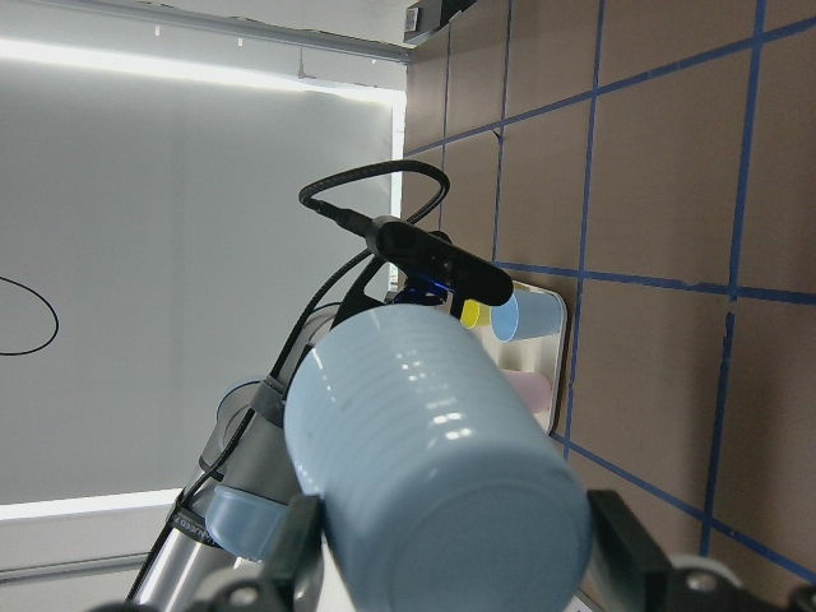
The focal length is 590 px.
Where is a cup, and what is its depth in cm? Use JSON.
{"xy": [457, 510], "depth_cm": 12.5}
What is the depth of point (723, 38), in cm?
59.2
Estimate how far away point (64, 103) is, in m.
1.465
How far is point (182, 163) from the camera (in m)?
1.599
